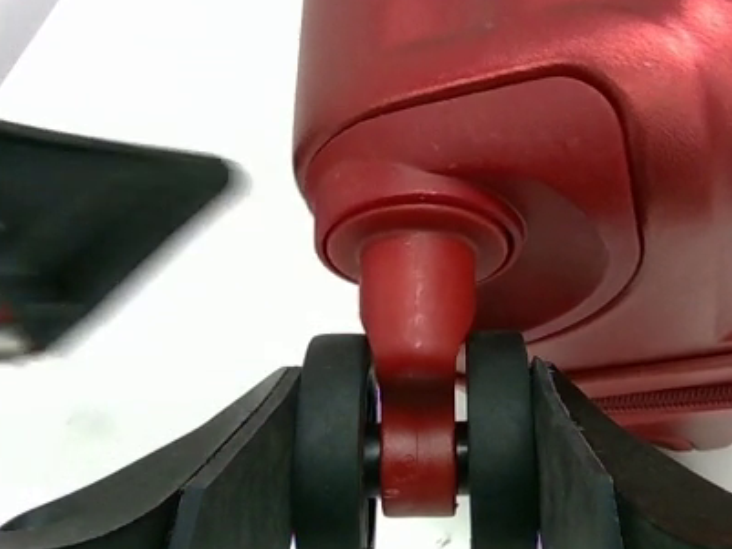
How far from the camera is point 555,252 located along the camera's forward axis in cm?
13.8

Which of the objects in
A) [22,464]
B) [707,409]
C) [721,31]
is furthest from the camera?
[22,464]

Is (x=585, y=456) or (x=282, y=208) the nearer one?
(x=585, y=456)

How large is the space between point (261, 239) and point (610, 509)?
41.0cm

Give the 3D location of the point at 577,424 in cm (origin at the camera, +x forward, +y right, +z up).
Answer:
(10.3, 3.1, -2.2)

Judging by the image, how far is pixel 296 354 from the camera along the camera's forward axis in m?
0.422

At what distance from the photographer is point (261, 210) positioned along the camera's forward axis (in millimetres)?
482

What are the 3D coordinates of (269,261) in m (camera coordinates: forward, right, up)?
(0.461, -0.059, 0.008)

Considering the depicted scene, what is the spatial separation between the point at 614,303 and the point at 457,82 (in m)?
0.063

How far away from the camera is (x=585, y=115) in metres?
0.115

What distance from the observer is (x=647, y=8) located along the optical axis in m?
0.111

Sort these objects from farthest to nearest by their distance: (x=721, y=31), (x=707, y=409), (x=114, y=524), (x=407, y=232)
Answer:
(x=707, y=409), (x=407, y=232), (x=721, y=31), (x=114, y=524)

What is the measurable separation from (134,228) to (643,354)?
0.148 meters

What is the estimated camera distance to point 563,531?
0.097 meters

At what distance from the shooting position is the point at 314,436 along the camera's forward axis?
0.125m

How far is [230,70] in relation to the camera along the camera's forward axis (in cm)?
55.9

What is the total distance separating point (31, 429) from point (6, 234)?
0.324m

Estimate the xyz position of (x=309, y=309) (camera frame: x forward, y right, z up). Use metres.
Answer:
(0.432, -0.032, -0.021)

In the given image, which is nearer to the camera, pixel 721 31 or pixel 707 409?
pixel 721 31

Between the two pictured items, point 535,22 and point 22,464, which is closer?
point 535,22

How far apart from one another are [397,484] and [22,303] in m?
0.128

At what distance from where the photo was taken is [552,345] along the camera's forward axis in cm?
17.2

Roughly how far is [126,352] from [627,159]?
0.416 metres
